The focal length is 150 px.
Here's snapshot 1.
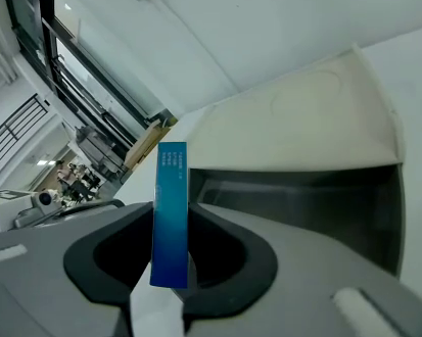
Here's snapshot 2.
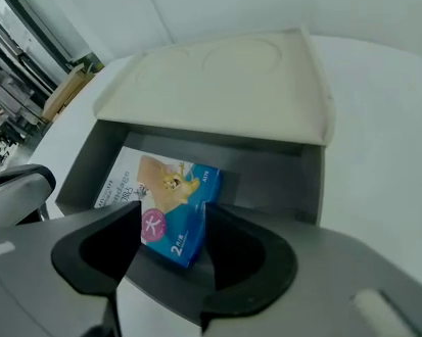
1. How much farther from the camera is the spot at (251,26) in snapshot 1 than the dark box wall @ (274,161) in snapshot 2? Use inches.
6.4 inches
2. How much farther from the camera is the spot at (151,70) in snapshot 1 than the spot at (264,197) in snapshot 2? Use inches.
16.6 inches
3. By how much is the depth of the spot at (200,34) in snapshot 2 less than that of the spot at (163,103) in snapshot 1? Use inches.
14.9 inches
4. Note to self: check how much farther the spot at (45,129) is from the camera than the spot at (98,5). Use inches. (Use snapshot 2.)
61.7 inches
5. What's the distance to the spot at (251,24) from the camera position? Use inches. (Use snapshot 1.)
12.2 inches
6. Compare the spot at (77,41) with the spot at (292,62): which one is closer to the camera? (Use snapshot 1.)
the spot at (292,62)
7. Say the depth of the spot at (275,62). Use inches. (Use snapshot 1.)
15.1 inches
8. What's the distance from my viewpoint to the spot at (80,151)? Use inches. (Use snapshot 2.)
5.8 inches
